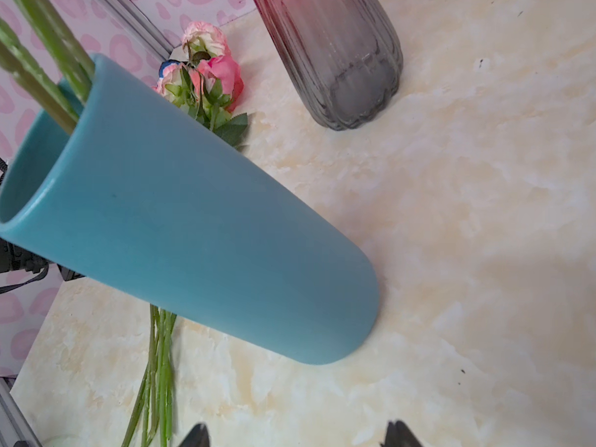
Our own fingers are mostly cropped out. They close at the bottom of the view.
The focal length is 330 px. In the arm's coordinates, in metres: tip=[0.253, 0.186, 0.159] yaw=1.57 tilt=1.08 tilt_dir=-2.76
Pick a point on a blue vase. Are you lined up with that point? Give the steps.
Blue vase: at (136, 200)
Spot straight below the gripper: (430, 439)
Offset right in the image ≈ -0.035 m
Offset up in the image ≈ 0.068 m
Image right, in the arm's axes = (cos(yaw), sin(yaw)) = (cos(1.57), sin(1.57)) = (0.001, 1.000)
Image up, in the arm's axes = (-sin(yaw), cos(yaw)) = (-1.000, 0.001)
Move = offset right * image right + offset up * image up = -0.035 * (0.001, 1.000) + 0.068 * (-1.000, 0.001) = (-0.068, -0.035) m
Goal = tip + move = (0.253, 0.186) + (-0.068, -0.035) = (0.185, 0.151) m
Length of the move = sqrt((-0.068)^2 + (-0.035)^2) = 0.076 m
Lined up (within 0.02 m)? 0.076 >= 0.02, so no
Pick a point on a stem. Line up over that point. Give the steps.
Stem: at (73, 61)
Spot straight below the gripper: (430, 439)
Offset right in the image ≈ -0.036 m
Offset up in the image ≈ 0.102 m
Image right, in the arm's axes = (cos(yaw), sin(yaw)) = (cos(1.57), sin(1.57)) = (0.001, 1.000)
Image up, in the arm's axes = (-sin(yaw), cos(yaw)) = (-1.000, 0.001)
Move = offset right * image right + offset up * image up = -0.036 * (0.001, 1.000) + 0.102 * (-1.000, 0.001) = (-0.102, -0.036) m
Goal = tip + move = (0.253, 0.186) + (-0.102, -0.036) = (0.151, 0.150) m
Length of the move = sqrt((-0.102)^2 + (-0.036)^2) = 0.108 m
Lined up to begin with (within 0.02 m)? 0.108 >= 0.02, so no
